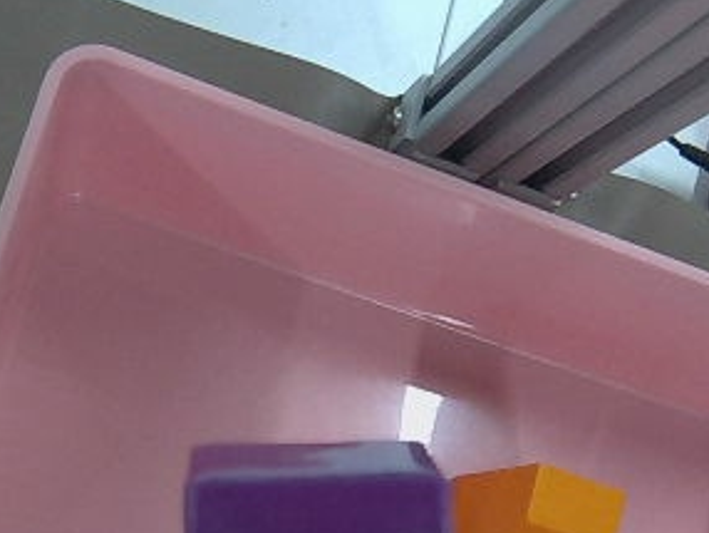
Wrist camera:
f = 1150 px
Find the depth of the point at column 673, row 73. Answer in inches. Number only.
13.4
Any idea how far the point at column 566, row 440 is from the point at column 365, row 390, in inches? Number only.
3.2
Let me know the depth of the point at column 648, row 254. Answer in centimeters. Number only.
35.3
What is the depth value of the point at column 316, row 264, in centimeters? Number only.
41.0
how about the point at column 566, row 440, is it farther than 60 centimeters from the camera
nope
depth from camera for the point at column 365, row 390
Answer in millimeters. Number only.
419
